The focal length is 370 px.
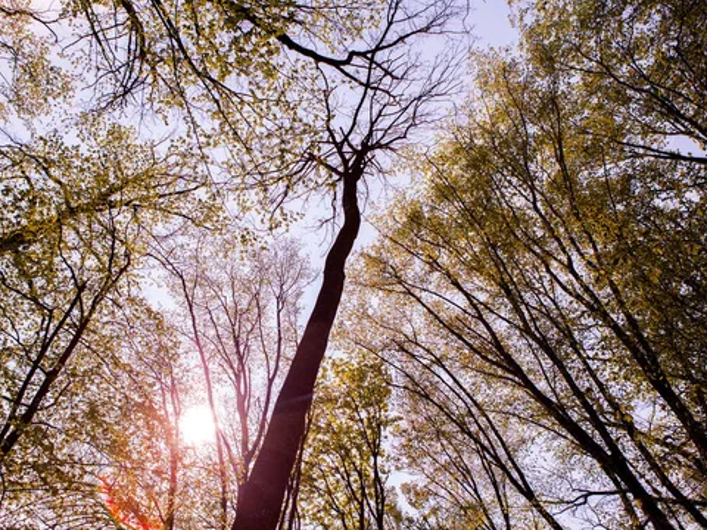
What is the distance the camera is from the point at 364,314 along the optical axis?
513 inches

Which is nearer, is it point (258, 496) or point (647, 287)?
point (258, 496)

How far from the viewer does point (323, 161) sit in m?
6.56

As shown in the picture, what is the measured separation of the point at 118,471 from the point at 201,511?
2.61 meters

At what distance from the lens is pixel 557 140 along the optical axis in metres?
9.06

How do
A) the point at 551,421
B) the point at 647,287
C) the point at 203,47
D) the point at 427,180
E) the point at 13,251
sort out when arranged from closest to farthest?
the point at 203,47 → the point at 647,287 → the point at 13,251 → the point at 551,421 → the point at 427,180

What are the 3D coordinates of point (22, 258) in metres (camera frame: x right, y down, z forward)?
(-6.96, -0.13, 7.41)

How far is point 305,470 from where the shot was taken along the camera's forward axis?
10957 millimetres

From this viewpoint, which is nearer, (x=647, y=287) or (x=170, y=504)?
(x=647, y=287)

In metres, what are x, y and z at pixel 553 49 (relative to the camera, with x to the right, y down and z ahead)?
(5.02, -5.45, 9.74)

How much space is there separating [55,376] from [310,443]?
688 centimetres

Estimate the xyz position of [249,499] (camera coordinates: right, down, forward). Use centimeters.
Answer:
(-76, 171, 261)

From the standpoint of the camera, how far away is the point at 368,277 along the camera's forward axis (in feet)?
40.9

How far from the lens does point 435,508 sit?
14.0 meters

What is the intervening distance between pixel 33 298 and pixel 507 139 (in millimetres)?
12503

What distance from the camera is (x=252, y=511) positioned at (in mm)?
2542

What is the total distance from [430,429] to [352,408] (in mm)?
4205

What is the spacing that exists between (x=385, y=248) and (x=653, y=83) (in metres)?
7.45

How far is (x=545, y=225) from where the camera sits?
27.9 ft

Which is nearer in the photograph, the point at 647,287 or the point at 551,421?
the point at 647,287

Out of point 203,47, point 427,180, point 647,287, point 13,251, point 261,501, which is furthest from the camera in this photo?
point 427,180

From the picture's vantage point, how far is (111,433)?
8.72 m

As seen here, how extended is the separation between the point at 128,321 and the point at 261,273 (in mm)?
4666
